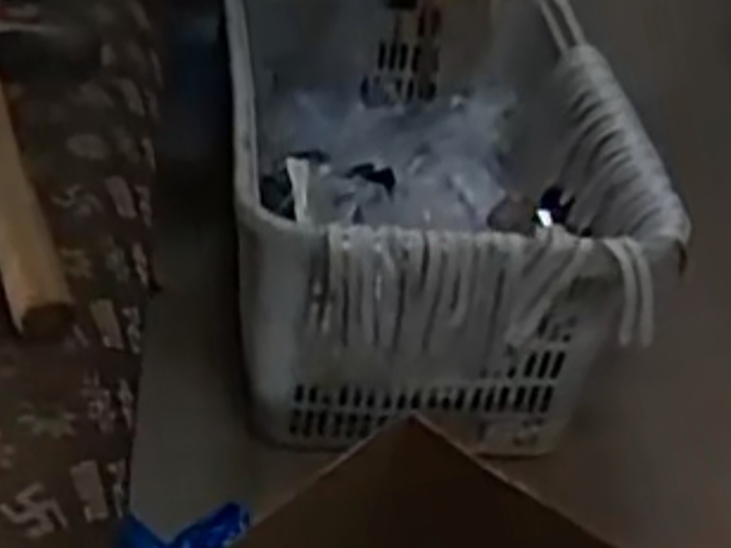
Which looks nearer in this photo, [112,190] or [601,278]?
[112,190]

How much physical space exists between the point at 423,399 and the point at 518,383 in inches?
4.21

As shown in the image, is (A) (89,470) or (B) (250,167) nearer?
(A) (89,470)

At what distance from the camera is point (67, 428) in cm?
49.4

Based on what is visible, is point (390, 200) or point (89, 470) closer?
point (89, 470)

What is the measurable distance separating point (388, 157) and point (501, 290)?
407 mm

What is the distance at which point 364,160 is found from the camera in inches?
66.38

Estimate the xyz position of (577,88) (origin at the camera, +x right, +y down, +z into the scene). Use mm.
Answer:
(253, -224, 1660)

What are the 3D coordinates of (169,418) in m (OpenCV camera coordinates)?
(-0.235, 0.175, 1.611)

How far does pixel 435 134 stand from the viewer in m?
1.83

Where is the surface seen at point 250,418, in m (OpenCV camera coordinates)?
(-0.143, 0.180, 1.676)

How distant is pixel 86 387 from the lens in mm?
515

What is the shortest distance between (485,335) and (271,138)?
480 millimetres

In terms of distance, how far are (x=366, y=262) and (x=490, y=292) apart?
13.8 cm

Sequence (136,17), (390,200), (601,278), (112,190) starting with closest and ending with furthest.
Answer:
(112,190), (136,17), (601,278), (390,200)

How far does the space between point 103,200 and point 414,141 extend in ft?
4.07

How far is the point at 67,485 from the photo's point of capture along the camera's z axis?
18.67 inches

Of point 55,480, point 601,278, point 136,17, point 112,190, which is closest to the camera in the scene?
point 55,480

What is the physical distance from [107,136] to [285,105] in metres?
1.09

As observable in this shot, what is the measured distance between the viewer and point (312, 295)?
1.36 metres

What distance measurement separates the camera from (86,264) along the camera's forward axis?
0.57 metres

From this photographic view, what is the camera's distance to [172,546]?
1148 millimetres

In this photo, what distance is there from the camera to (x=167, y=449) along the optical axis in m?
1.62
